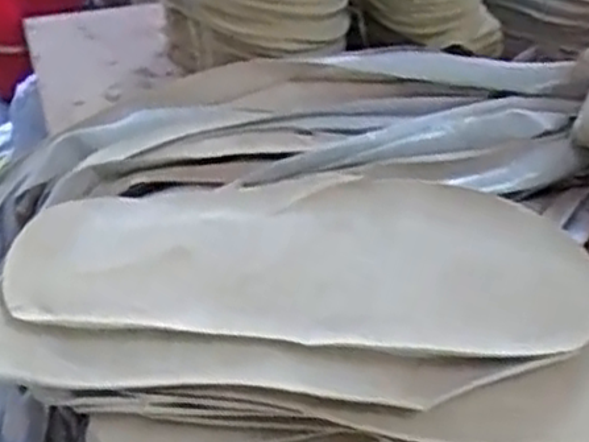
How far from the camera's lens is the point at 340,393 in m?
0.336

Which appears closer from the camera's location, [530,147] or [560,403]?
[560,403]

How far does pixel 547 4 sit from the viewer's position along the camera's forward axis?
2.440 ft

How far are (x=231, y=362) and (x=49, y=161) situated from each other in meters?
0.308

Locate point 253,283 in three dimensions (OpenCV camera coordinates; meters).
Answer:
(-0.017, 0.026, 0.383)

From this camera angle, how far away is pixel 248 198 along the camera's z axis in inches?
16.22

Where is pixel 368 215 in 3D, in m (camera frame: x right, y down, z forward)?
(0.032, -0.002, 0.395)

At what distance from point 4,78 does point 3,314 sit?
2.123 m

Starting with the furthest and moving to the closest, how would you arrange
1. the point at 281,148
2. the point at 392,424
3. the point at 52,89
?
the point at 52,89 → the point at 281,148 → the point at 392,424

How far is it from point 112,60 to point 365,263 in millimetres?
517

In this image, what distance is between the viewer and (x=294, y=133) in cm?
57.1

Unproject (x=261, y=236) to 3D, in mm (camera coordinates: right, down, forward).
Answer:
(-14, 7, 395)

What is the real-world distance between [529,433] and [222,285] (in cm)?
13.8

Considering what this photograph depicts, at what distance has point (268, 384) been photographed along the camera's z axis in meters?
0.343

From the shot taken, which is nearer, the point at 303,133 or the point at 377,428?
the point at 377,428

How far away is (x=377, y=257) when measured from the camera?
0.384 metres

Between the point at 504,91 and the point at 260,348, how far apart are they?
310 mm

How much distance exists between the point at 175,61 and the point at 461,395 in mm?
545

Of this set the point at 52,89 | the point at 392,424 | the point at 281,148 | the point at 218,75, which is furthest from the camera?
the point at 52,89

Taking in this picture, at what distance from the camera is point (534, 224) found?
386 mm

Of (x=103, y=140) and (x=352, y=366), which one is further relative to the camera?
(x=103, y=140)

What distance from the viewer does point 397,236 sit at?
38.8cm

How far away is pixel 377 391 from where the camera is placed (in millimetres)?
336
